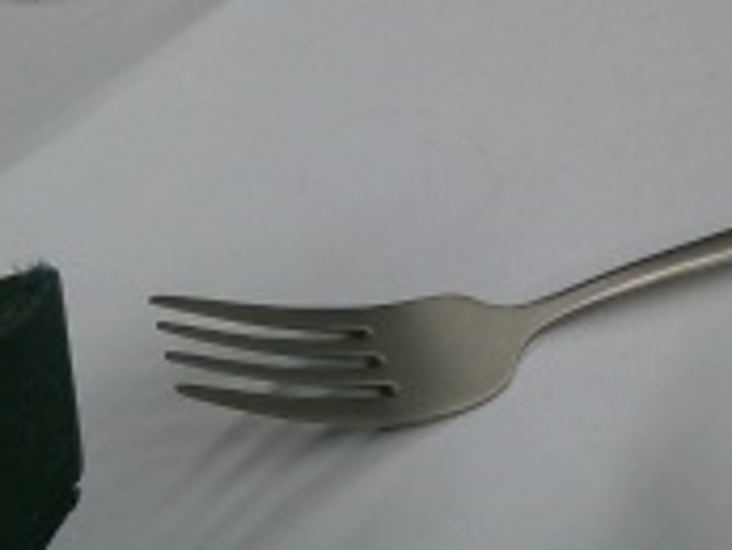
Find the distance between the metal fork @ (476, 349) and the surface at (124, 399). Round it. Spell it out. Six centimetres
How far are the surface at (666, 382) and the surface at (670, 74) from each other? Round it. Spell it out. Nine centimetres
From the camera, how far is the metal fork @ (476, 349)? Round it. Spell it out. Sixteen centimetres
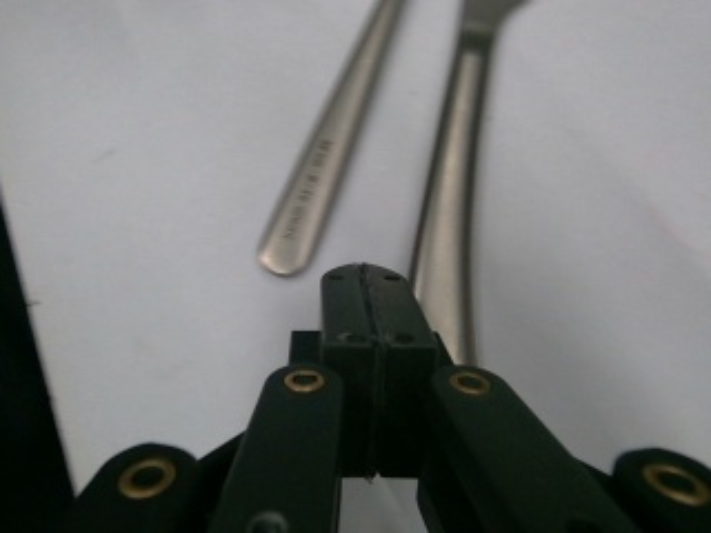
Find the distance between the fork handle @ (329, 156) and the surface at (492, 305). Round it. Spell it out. Six centimetres
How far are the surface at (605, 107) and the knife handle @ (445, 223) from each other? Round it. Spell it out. Six centimetres
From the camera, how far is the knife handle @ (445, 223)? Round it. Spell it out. Twelve centimetres
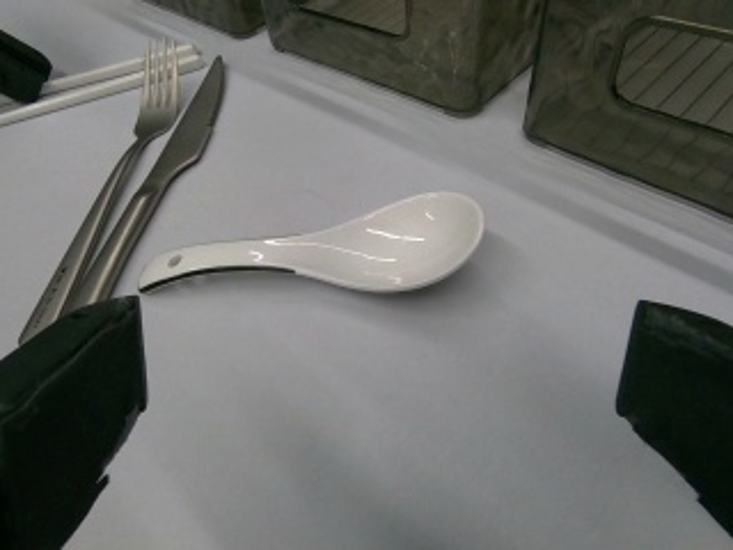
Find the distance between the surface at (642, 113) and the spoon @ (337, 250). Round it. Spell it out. Twelve centimetres
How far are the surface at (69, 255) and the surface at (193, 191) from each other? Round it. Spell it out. Six centimetres
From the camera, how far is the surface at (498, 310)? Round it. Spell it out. Seventeen centimetres
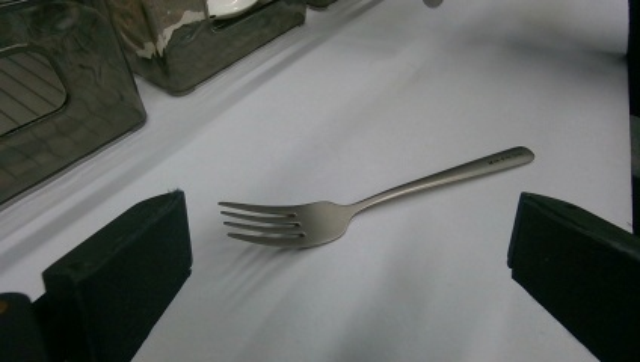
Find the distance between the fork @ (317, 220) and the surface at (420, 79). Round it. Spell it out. Sixteen centimetres
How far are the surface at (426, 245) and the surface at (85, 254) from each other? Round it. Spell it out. Fourteen centimetres
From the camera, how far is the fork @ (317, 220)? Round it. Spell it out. Sixteen centimetres
